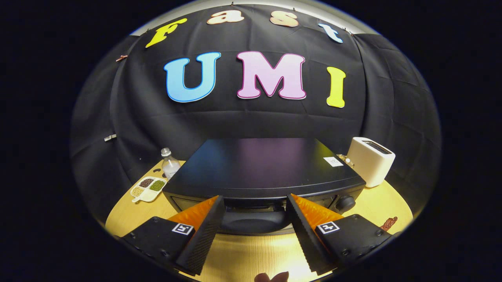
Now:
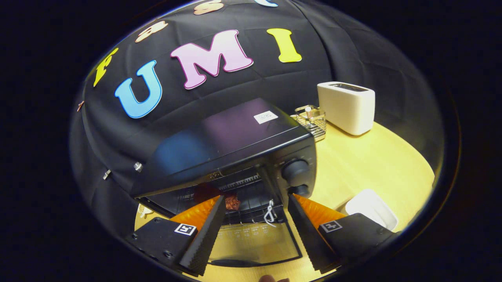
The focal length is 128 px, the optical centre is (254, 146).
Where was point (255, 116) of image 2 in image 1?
[324, 158]
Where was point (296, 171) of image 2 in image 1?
[346, 204]
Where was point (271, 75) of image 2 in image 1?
[314, 114]
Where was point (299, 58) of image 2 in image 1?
[342, 105]
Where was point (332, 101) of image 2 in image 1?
[360, 156]
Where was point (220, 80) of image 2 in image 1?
[271, 101]
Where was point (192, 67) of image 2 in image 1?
[253, 78]
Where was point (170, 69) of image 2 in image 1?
[231, 70]
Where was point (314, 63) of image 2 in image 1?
[352, 113]
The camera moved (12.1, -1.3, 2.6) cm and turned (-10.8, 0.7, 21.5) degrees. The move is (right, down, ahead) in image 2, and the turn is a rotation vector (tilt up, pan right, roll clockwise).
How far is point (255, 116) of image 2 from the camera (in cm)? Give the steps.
In image 1: (324, 158)
Lens distortion: too large to triangulate
Estimated depth ≈ 19.8 cm
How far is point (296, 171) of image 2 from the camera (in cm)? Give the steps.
In image 1: (346, 204)
Lens distortion: too large to triangulate
Estimated depth ≈ 12.9 cm
